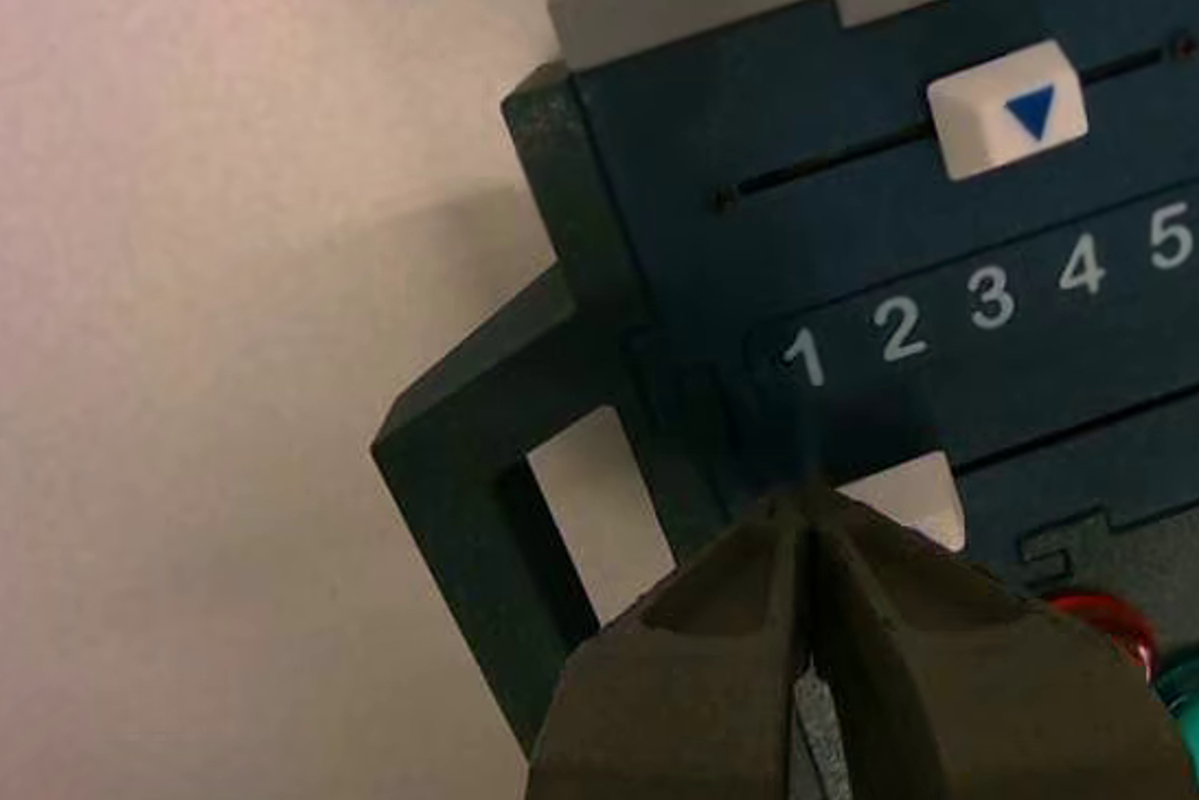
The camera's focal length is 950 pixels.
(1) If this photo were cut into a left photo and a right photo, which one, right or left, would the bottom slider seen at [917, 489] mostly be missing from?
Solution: left
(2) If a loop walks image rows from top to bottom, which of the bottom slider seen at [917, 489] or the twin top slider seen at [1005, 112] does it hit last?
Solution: the bottom slider
